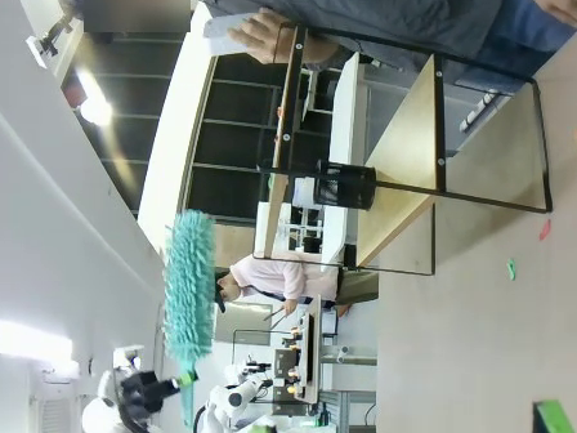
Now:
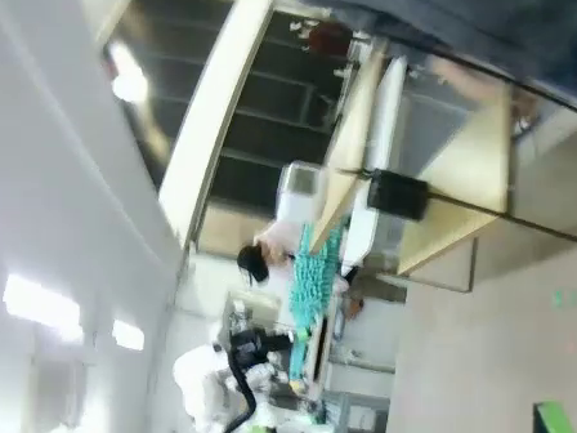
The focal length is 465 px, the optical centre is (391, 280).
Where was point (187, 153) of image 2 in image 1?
[161, 170]
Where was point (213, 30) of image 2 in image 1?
[171, 43]
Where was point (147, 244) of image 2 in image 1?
[131, 267]
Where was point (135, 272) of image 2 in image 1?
[123, 297]
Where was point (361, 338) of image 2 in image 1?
[352, 335]
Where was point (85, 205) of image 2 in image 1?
[63, 238]
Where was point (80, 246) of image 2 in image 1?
[63, 280]
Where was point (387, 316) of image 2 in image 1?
[377, 307]
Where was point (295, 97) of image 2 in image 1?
[261, 100]
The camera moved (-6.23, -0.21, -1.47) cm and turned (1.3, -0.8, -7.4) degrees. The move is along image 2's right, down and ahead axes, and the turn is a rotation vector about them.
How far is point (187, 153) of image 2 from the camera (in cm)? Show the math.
In image 1: (161, 170)
Lens distortion: too large to triangulate
Depth ≈ 545.7 cm
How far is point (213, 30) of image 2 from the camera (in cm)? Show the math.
In image 1: (171, 43)
Lens distortion: too large to triangulate
Depth ≈ 555.9 cm
